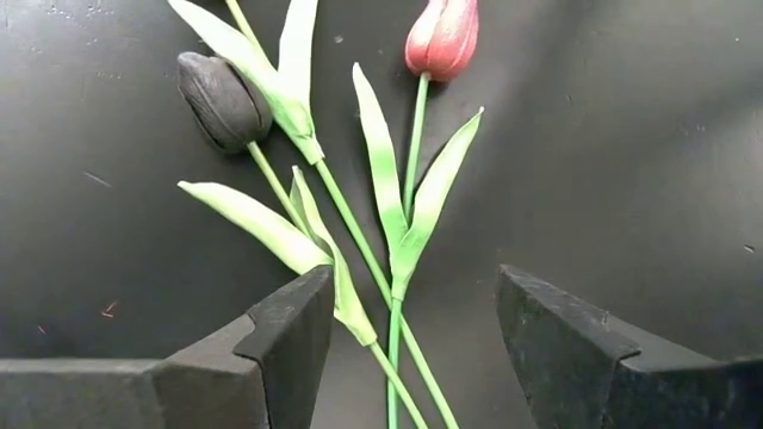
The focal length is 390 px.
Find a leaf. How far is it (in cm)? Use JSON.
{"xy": [298, 252], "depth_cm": 18.1}
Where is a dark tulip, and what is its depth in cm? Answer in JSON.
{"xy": [223, 97], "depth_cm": 17.0}
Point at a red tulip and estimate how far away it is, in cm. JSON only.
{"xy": [441, 43], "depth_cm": 19.4}
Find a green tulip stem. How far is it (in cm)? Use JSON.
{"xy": [258, 155], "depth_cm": 18.7}
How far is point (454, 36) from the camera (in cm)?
19.5
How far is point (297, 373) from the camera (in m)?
0.07
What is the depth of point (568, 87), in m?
0.24
